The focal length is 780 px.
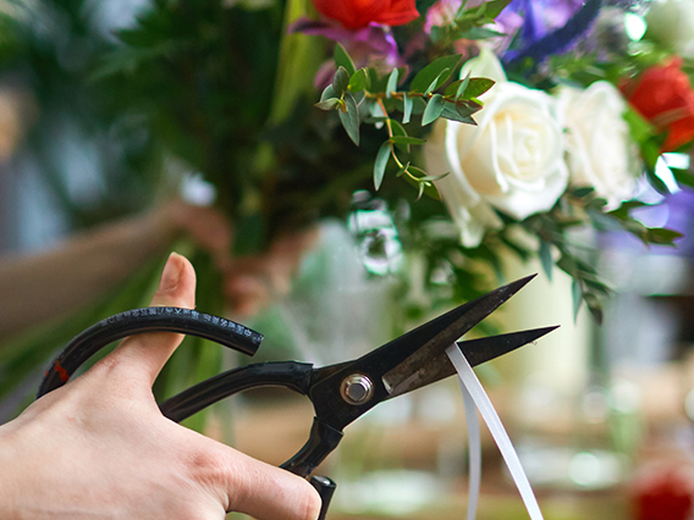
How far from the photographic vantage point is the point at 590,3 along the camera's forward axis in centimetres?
45

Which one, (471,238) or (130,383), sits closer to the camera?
(130,383)

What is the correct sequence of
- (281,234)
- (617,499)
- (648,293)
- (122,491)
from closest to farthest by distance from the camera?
1. (122,491)
2. (281,234)
3. (617,499)
4. (648,293)

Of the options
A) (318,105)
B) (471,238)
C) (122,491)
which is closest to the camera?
(122,491)

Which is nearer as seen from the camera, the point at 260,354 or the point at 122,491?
the point at 122,491

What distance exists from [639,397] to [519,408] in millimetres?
323

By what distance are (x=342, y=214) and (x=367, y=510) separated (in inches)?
15.6

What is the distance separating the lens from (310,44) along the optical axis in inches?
20.2

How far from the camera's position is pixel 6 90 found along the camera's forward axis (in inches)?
56.0

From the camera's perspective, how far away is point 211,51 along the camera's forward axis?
1.86 feet

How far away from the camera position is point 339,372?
0.38 metres

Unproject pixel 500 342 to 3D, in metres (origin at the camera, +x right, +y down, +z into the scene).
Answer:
(0.07, 0.04, 0.39)

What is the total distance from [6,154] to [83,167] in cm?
51

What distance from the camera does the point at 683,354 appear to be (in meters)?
1.64

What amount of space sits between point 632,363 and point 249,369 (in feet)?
2.90

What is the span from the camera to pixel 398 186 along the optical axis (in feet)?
1.56

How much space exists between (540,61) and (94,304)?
427 millimetres

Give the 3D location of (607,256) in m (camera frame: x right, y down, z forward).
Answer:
(0.28, 0.00, 0.92)

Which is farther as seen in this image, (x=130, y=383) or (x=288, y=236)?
(x=288, y=236)

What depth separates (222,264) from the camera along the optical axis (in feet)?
2.15

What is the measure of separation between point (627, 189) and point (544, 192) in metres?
0.06

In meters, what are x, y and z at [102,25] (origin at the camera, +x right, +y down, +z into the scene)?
(-0.47, -0.46, 1.46)

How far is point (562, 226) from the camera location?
480 millimetres
